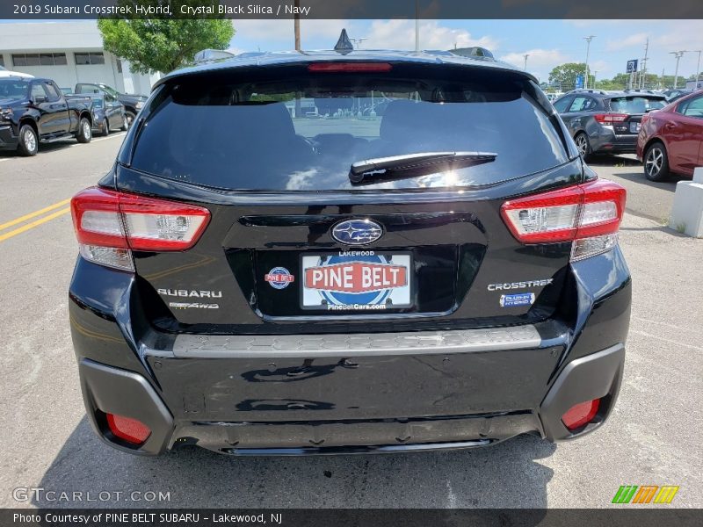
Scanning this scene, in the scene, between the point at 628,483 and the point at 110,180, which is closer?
the point at 110,180

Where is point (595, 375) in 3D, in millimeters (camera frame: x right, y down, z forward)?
(896, 412, 2064)

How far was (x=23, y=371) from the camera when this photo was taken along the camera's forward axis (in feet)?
11.5

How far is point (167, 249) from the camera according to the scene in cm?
195

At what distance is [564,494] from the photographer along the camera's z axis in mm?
2416

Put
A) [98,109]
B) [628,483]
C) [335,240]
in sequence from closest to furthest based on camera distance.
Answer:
1. [335,240]
2. [628,483]
3. [98,109]

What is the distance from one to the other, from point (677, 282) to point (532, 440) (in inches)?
122

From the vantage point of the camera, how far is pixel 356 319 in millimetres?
1990

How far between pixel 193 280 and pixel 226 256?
0.15 meters

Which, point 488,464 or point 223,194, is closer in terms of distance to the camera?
point 223,194

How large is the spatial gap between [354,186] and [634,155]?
15.1 metres

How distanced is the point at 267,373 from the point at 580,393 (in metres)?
1.14

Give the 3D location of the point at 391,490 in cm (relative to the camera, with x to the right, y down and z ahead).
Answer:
(17, 99, 244)

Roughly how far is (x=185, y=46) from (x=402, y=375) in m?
40.6

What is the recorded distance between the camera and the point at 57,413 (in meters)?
3.05

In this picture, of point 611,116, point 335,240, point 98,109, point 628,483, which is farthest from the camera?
point 98,109

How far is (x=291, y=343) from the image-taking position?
75.8 inches

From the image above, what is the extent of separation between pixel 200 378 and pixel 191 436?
11.2 inches

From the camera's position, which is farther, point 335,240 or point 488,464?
point 488,464

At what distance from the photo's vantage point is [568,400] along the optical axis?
2043 mm

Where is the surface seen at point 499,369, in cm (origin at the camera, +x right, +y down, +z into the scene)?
(51, 37, 194)

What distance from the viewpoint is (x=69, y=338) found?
3.97 m

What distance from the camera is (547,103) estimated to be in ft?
7.47
